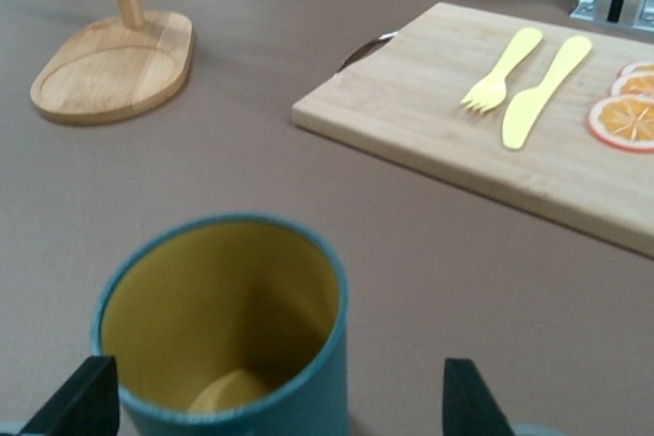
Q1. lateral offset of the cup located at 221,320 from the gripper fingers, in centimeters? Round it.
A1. 3 to the left

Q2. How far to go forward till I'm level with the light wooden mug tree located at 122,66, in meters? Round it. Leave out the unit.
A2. 0.37

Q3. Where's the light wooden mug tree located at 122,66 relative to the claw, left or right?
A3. left

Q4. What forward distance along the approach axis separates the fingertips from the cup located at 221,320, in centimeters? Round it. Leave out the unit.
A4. 8

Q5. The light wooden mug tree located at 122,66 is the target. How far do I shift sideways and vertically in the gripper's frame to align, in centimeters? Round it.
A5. 17 to the left / 13 up

